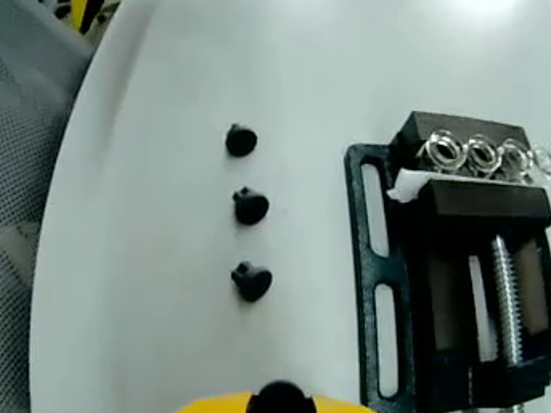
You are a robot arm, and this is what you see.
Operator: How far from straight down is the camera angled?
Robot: about 25 degrees
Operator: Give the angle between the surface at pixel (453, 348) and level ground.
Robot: about 7 degrees
